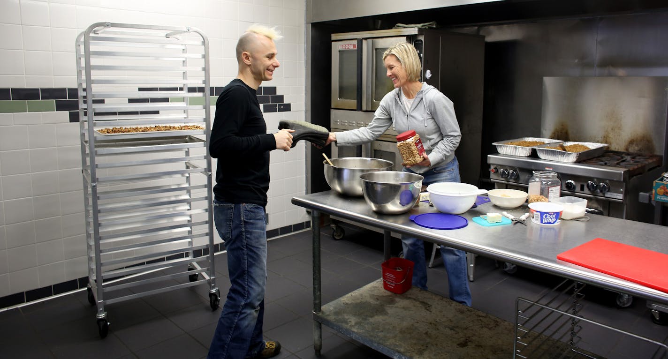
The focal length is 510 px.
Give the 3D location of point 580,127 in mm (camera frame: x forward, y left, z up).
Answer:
(4270, -2047, 434)

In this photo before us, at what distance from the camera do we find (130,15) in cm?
393

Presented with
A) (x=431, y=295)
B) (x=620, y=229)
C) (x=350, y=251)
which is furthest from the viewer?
(x=350, y=251)

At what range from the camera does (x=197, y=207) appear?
4.31 m

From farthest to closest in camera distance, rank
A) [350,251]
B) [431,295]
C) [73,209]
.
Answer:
[350,251] → [73,209] → [431,295]

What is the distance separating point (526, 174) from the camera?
12.6ft

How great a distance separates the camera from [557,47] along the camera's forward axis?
4340 millimetres

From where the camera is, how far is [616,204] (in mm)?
3447

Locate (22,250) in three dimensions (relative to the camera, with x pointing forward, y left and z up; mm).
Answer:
(3621, 2192, -501)

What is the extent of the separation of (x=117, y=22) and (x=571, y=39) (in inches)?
142

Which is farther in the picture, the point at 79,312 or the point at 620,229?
the point at 79,312

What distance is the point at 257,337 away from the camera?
114 inches

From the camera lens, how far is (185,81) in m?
3.52

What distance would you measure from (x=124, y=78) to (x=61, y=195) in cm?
97

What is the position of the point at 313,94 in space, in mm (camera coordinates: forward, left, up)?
(5172, 210, 852)

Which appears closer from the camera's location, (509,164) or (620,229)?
(620,229)

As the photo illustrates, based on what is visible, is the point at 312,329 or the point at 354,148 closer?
the point at 312,329

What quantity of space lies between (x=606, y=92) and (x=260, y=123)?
2.97 m

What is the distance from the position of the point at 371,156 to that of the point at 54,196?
2.59 metres

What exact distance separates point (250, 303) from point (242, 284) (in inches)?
4.3

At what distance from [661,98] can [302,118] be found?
3096mm

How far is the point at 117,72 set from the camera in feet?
12.8

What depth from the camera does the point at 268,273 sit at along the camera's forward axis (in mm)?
4164
